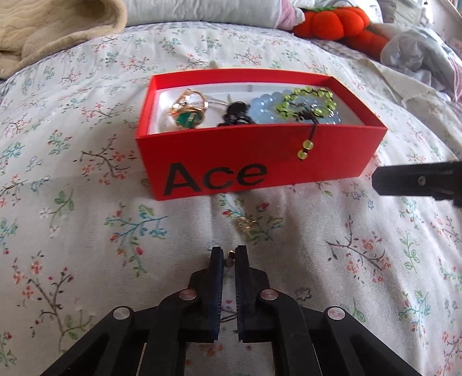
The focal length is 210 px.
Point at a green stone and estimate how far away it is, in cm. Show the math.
Position in the image: (188, 120)
Opposite edges: (175, 120), (201, 120)
Size in pixels = 201 - 175 = 26 px
Actual size ≈ 1.8 cm
Depth = focal length · actual size / size in pixels = 210 · 1.8 / 26 = 14.5 cm
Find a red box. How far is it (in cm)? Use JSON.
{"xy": [207, 161], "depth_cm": 12.7}
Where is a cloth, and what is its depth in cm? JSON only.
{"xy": [82, 222], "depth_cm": 12.6}
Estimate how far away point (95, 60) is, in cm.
31.8
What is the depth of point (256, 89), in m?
0.179
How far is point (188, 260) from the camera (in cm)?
12.4
